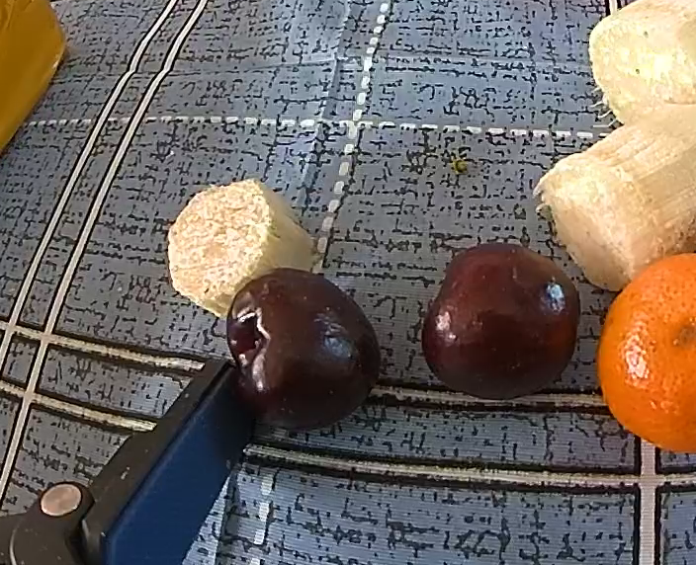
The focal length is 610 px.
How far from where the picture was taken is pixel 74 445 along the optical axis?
0.419 ft

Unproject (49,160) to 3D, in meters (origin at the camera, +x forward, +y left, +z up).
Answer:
(0.175, 0.097, 0.033)

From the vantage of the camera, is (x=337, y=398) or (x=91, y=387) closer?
(x=337, y=398)

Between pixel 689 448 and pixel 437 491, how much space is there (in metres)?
0.045

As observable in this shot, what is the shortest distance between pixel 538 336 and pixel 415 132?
0.070 m

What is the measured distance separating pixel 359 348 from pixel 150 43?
0.463ft

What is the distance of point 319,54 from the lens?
16.8cm

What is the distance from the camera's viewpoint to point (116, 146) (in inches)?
6.67

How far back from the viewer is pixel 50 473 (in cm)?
12.6

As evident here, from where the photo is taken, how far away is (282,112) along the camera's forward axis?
0.160m

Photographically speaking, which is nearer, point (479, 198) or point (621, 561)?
point (621, 561)

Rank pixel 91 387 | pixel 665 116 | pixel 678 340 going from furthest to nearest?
pixel 91 387 > pixel 665 116 > pixel 678 340

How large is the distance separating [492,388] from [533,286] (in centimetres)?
1.9

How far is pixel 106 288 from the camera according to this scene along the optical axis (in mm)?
146

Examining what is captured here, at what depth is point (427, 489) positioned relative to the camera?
108 millimetres

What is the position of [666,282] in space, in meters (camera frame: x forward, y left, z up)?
(0.087, -0.050, -0.001)

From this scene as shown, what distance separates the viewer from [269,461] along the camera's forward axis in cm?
11.7

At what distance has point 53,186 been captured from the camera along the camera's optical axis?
0.554ft

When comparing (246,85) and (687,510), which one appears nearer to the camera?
(687,510)

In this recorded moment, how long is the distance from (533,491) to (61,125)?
0.569 feet

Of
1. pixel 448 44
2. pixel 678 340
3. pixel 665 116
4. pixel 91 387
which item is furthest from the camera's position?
pixel 448 44

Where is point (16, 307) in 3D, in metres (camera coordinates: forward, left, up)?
(0.150, 0.093, -0.010)

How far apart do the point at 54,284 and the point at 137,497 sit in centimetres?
8.9
